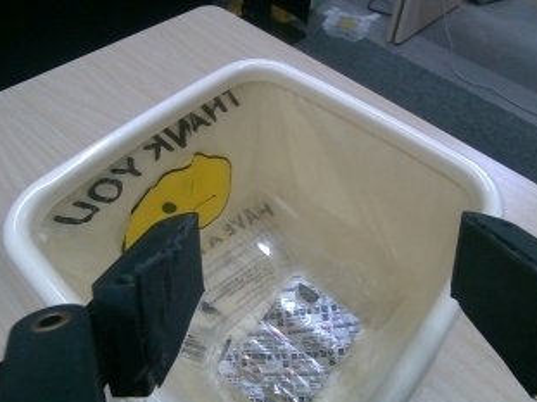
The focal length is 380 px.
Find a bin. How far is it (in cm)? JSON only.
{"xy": [261, 149], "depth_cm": 25.1}
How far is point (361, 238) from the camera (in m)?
0.250
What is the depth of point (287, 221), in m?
0.293
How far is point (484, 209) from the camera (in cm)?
15.4
